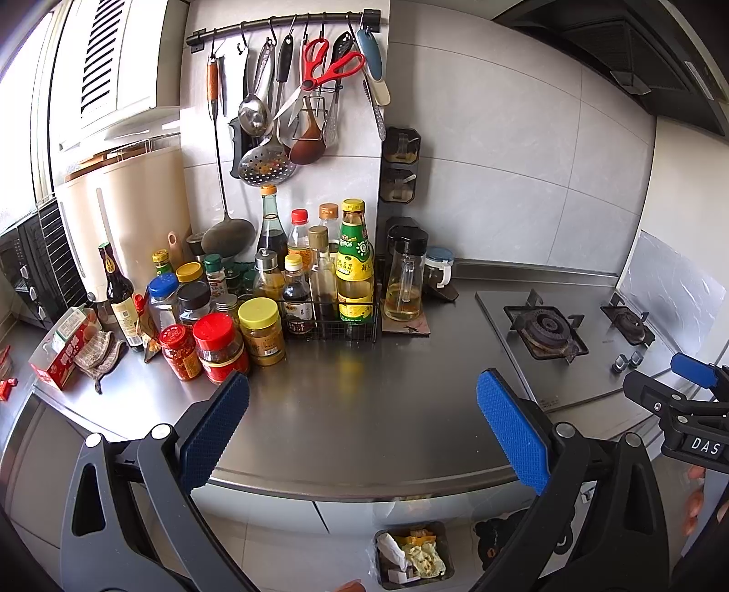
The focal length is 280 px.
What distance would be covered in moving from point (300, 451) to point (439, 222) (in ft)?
2.12

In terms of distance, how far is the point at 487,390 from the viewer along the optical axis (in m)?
0.10

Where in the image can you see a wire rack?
[332, 326]

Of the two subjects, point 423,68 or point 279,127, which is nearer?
point 279,127

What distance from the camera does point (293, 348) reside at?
0.54m

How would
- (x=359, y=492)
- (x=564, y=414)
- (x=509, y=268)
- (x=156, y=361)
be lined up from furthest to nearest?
(x=509, y=268) > (x=156, y=361) > (x=564, y=414) > (x=359, y=492)

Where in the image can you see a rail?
[283, 22]

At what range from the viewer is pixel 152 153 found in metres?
0.39

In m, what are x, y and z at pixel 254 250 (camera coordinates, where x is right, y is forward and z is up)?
(-0.253, 0.602, 0.097)

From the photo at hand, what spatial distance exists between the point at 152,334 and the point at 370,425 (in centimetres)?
44.1

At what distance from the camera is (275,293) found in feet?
1.67

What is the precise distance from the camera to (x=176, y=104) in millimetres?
408

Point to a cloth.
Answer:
(103, 355)

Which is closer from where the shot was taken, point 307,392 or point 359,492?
point 359,492

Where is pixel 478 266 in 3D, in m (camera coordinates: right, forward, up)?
(0.338, 0.786, 0.081)

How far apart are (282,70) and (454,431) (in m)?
0.69

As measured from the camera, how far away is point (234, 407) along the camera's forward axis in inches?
3.75

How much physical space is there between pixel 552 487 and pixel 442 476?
358 mm

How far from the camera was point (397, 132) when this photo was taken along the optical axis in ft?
1.70

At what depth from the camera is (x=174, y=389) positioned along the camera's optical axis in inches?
16.11
